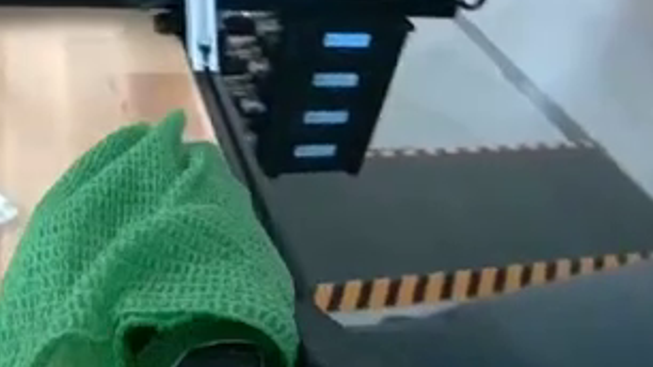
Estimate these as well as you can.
The depth at the point at (x=220, y=28) is 0.61m.
The depth at the point at (x=88, y=116) is 0.46m.
The depth at the point at (x=376, y=197) is 1.69m.
The depth at the point at (x=331, y=233) is 1.55m.
The depth at the point at (x=165, y=56) is 0.55m.
The depth at the point at (x=489, y=216) is 1.74m.
From the lens, the point at (x=500, y=82) is about 2.36m away.
The direct distance between the point at (x=88, y=116) and the point at (x=331, y=233) works out to 1.11m.
